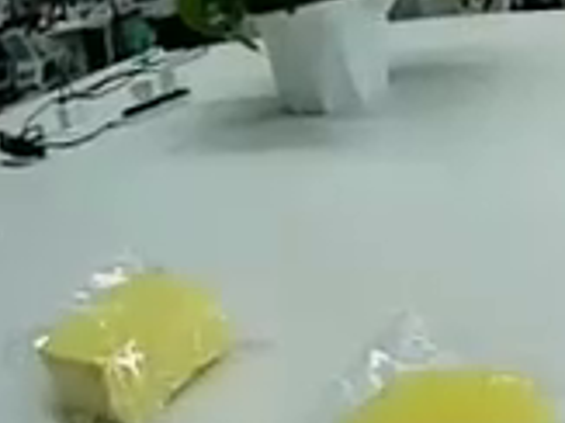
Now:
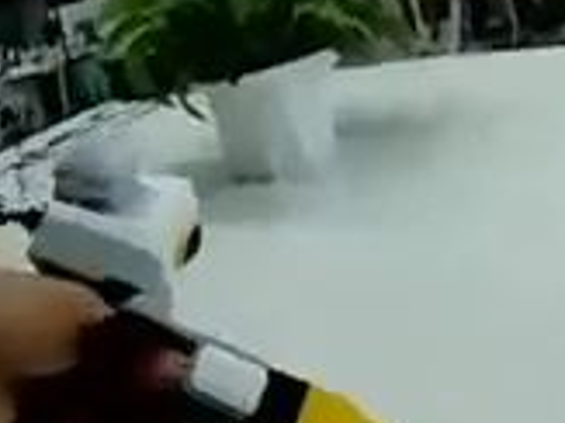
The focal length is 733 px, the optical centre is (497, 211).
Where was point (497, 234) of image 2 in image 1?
[562, 167]
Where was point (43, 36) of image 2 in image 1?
out of view
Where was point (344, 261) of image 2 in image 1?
[402, 188]
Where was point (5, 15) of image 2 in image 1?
out of view
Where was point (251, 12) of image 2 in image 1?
out of view
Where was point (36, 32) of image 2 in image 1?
out of view
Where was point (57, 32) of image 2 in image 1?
out of view
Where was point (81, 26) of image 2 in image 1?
out of view
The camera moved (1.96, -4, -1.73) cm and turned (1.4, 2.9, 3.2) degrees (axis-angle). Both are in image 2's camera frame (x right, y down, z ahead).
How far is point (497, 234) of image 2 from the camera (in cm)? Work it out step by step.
In image 1: (562, 167)
Lens distortion: small
With the camera's turn undone = (562, 167) rotated by (-1.4, -2.9, -3.2) degrees = (523, 183)
Shift in y = 183 - 234 = -51 px
Pixels from centre = 183 - 211 = -28 px
Depth = (focal length * move down - pixels from centre * move ahead) / shift = (733 * (-4) - (-28) * (-1.73)) / (-51) = (-2932 - 48.44) / (-51) = -2980.44 / (-51) = 58.4 cm
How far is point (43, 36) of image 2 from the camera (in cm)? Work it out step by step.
In image 1: out of view, so can't triangulate
Estimated depth ~ 495.5 cm
